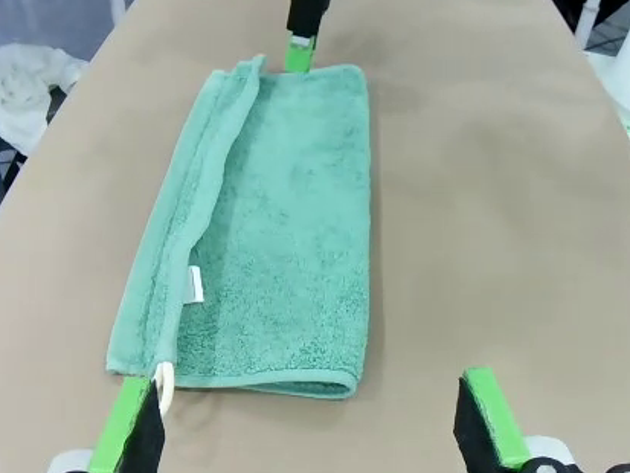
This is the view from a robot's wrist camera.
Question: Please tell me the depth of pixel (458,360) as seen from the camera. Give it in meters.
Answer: Its depth is about 0.35 m.

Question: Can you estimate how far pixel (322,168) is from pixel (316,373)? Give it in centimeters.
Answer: 19 cm

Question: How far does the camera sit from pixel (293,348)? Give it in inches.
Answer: Looks like 14 in.

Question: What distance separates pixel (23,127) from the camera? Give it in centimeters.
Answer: It's roughly 122 cm from the lens.

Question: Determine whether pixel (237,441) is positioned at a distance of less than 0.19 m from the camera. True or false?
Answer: false

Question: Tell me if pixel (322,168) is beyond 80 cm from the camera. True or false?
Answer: false

